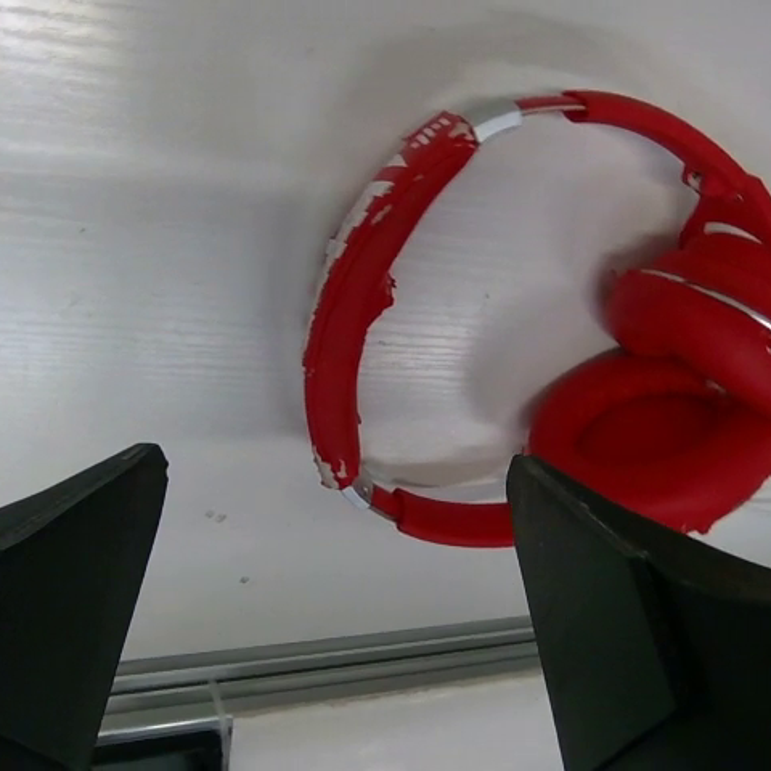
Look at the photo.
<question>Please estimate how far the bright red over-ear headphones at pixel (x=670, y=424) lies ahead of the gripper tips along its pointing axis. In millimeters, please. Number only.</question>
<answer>64</answer>
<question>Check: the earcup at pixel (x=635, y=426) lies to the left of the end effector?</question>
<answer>no</answer>
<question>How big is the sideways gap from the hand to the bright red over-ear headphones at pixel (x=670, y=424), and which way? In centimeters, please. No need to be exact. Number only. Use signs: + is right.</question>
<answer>13</answer>
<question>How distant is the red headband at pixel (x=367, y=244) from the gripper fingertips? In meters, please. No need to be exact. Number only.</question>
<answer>0.08</answer>
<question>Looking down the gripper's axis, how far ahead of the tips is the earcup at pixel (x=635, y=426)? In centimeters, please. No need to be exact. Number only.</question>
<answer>7</answer>
